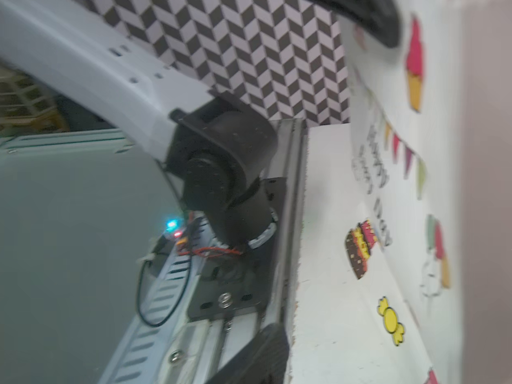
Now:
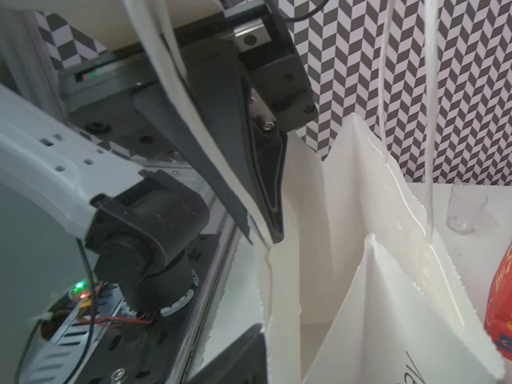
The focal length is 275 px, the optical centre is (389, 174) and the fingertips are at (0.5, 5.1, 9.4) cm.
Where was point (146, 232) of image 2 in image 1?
[226, 148]
